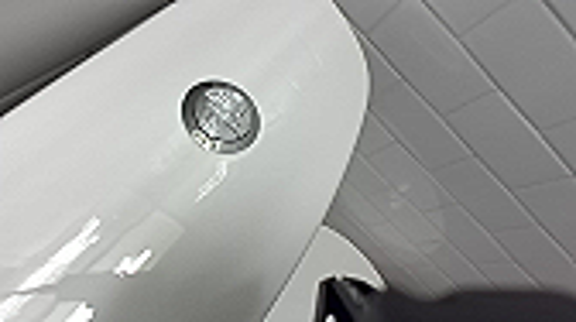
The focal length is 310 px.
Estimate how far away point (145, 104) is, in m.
0.198
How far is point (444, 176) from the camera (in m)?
0.483
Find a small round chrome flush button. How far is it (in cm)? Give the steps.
Position in the image: (221, 114)
Opposite edges: (183, 118), (258, 118)
Span in pixels = 258 - 183 = 75 px
Physical span: about 5.4 cm
Distance from the camera = focal length * physical span / span in pixels = 310 * 5.4 / 75 = 22.3 cm
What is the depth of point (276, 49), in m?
0.269
